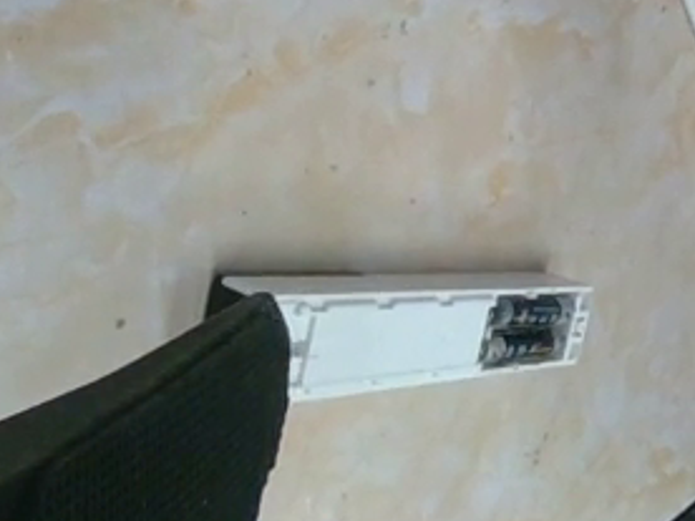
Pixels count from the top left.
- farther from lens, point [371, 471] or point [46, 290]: Point [371, 471]
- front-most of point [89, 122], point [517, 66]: Point [89, 122]
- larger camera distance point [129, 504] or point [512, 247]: Point [512, 247]
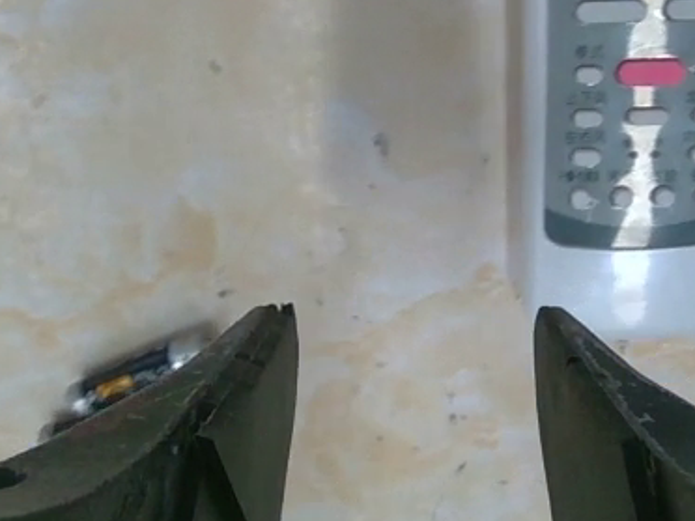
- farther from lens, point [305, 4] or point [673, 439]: Point [305, 4]
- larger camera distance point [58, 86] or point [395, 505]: Point [395, 505]
